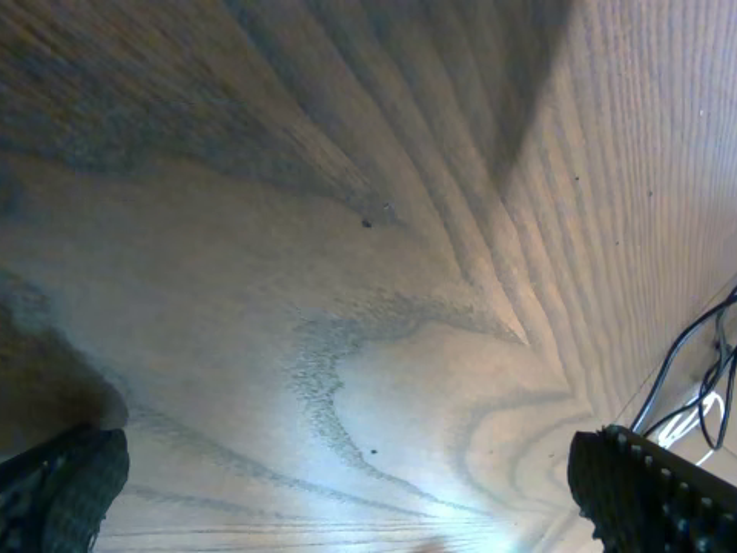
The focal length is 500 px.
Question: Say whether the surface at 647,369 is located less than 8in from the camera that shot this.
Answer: No.

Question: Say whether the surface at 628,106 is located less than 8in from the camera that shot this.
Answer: Yes.

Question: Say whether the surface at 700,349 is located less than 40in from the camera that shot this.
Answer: Yes.

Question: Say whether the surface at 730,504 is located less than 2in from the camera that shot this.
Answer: No.

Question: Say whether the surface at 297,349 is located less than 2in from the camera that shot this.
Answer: No.

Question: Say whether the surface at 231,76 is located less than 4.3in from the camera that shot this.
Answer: Yes.

